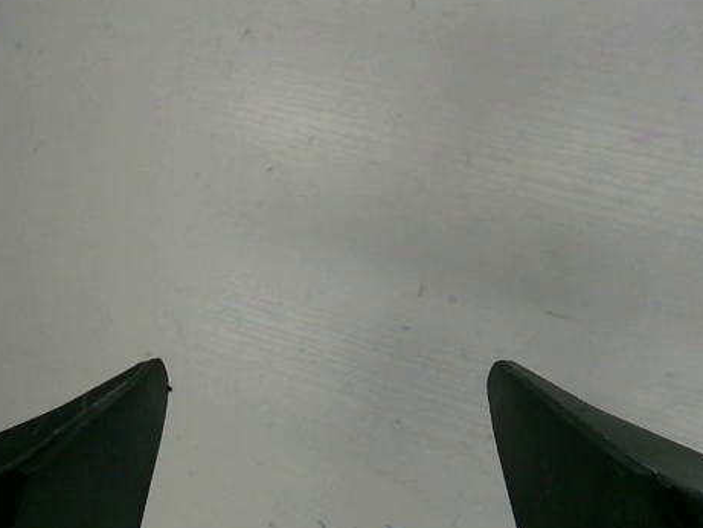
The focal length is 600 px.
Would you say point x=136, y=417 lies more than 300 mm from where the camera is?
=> no
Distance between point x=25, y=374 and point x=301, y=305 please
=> 208 mm
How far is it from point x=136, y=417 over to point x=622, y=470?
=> 93 mm
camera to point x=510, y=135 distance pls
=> 276 mm
